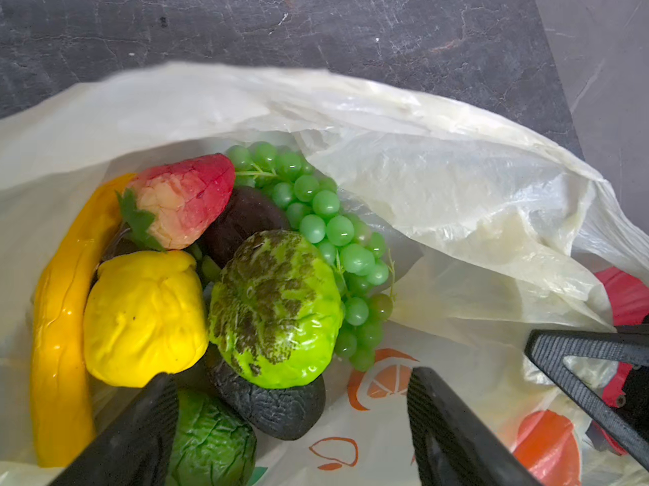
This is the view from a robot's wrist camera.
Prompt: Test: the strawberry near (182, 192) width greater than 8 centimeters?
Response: No

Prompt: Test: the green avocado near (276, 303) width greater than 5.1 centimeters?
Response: Yes

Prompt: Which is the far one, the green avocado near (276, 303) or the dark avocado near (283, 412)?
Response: The dark avocado

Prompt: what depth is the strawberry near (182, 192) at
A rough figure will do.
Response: Around 18 centimeters

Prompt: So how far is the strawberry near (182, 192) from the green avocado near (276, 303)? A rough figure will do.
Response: Around 7 centimeters

